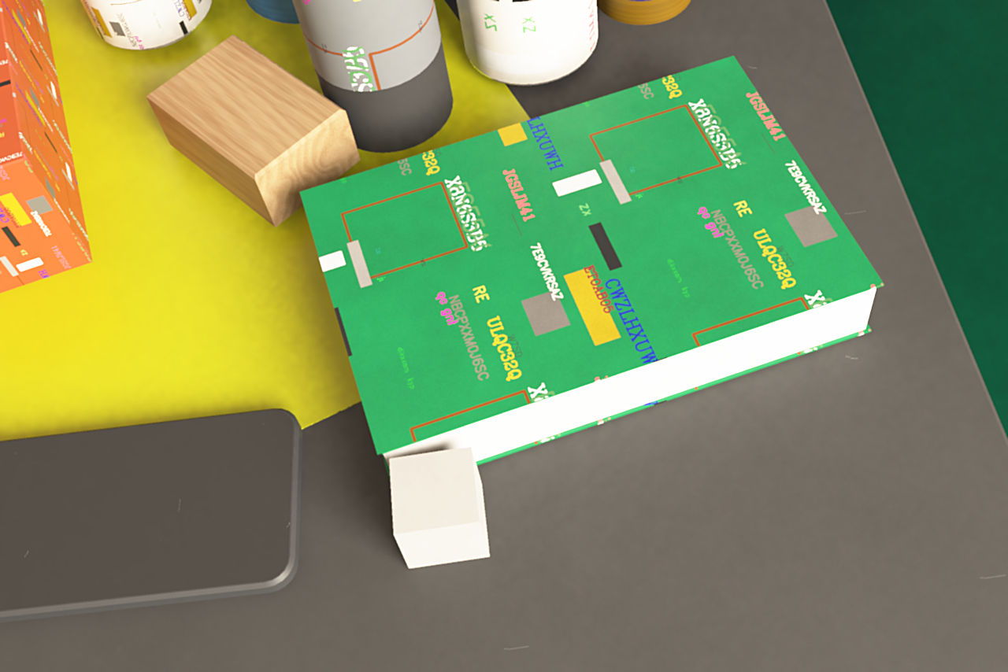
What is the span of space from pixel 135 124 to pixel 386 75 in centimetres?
14.9

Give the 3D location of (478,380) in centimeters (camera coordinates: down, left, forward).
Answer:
(1.7, 1.0, 43.2)

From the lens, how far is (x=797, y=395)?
451 millimetres

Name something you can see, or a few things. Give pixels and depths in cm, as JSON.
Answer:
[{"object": "book", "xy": [583, 267], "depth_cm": 45.7}]

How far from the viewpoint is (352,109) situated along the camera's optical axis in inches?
20.75

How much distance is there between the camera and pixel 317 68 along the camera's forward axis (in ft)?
1.707

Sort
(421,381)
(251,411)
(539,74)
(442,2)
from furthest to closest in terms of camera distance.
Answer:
(442,2) > (539,74) > (251,411) > (421,381)

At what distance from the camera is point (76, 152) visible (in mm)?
570

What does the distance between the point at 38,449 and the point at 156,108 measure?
0.170 meters

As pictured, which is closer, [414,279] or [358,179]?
[414,279]

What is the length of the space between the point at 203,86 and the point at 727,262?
10.08 inches

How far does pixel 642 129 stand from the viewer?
0.494 meters

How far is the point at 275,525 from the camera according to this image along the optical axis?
1.425ft

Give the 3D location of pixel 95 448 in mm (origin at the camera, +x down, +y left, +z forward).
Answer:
(45, 163, 462)

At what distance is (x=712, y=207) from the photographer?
467 mm

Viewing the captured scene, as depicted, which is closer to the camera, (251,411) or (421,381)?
(421,381)

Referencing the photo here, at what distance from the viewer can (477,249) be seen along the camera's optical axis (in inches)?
18.40

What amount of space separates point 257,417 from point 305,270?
0.263 ft
